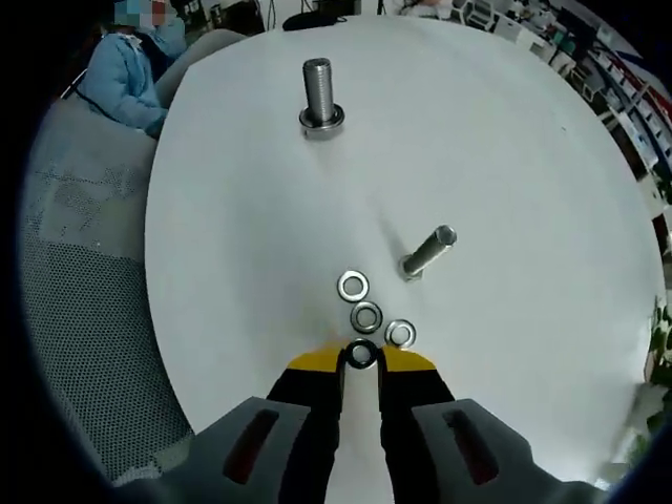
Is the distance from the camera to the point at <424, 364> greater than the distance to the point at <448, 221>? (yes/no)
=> no
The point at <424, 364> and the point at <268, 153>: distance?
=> 18.3 cm
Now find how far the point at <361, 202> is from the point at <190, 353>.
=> 17.0 cm
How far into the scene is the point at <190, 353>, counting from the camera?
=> 11.8 cm
